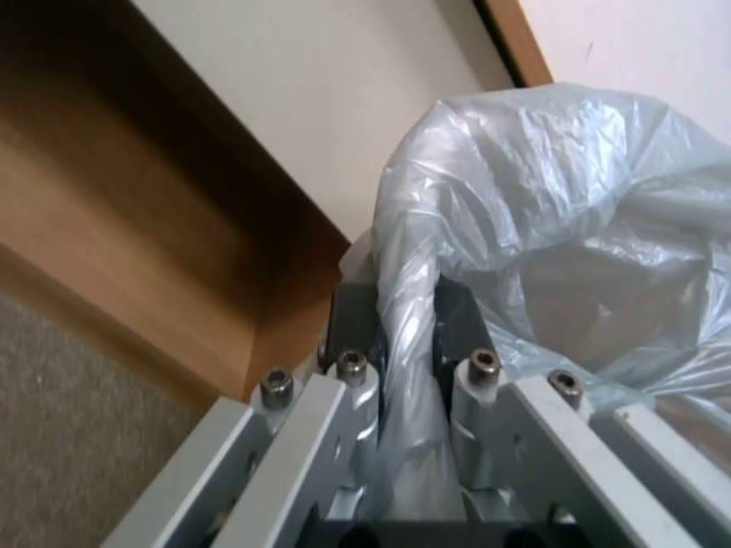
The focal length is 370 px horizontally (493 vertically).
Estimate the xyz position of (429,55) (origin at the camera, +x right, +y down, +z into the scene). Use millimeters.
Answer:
(36, -94, 215)

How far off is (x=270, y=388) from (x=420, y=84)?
180mm

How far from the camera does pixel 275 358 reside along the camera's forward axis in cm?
38.4

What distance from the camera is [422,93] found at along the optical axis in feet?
0.746

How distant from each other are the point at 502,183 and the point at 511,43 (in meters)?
0.104

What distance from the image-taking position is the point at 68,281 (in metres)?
0.322

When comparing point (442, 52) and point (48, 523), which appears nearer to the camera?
point (442, 52)

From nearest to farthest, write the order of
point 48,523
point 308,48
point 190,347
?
point 308,48 → point 48,523 → point 190,347

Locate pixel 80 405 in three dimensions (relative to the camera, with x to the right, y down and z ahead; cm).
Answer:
(-27.1, 9.5, 34.8)

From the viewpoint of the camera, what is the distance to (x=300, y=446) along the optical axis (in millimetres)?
71

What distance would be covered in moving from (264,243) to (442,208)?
44.9cm

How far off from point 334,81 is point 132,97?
38.1cm

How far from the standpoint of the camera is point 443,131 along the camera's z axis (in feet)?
0.423

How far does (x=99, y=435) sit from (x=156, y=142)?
268mm

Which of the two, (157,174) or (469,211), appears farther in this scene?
(157,174)

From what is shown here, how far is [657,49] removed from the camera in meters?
0.523

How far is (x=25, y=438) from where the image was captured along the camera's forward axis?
0.312 m

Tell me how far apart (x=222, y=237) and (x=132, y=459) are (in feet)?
0.711

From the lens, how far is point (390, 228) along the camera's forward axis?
122mm

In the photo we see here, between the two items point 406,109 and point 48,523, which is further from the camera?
point 48,523

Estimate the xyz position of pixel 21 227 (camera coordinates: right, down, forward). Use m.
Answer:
(-0.292, -0.028, 0.311)

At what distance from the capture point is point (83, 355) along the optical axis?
14.31 inches

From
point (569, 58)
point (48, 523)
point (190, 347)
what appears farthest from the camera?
point (569, 58)
